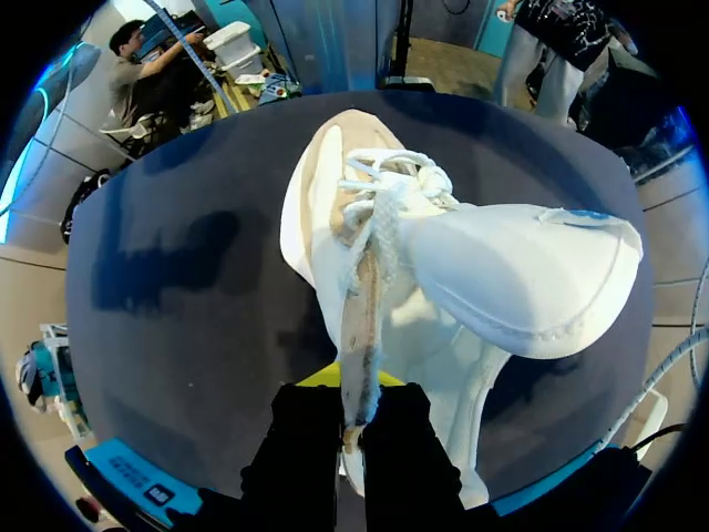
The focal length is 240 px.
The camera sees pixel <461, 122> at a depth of 247 millimeters.
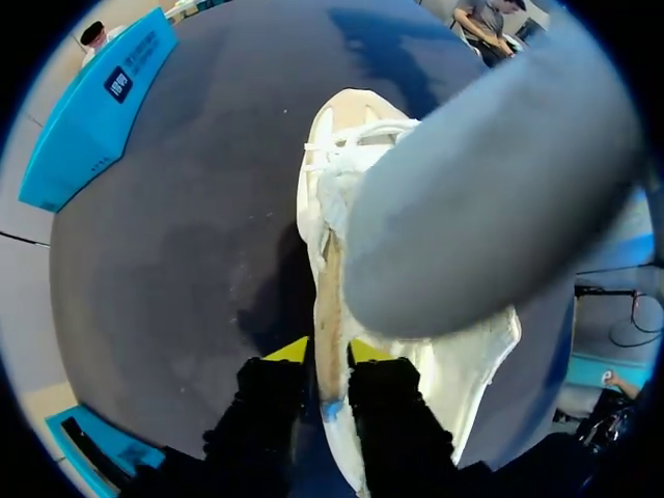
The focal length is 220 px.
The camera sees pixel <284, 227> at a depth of 173 millimeters.
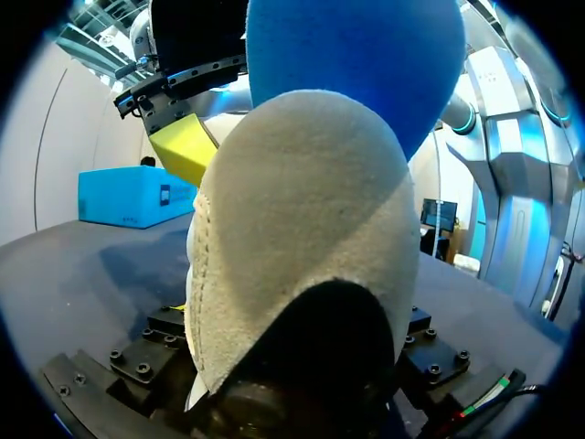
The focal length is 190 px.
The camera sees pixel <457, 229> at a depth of 1824 millimeters.
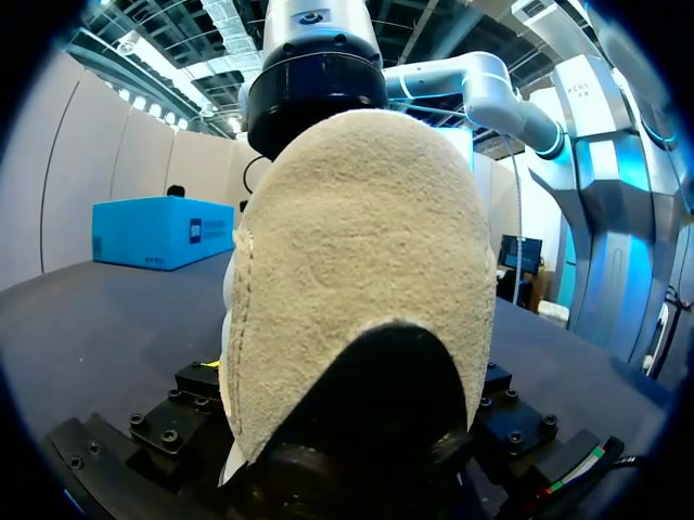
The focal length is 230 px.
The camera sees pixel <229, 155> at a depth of 2248 millimeters.
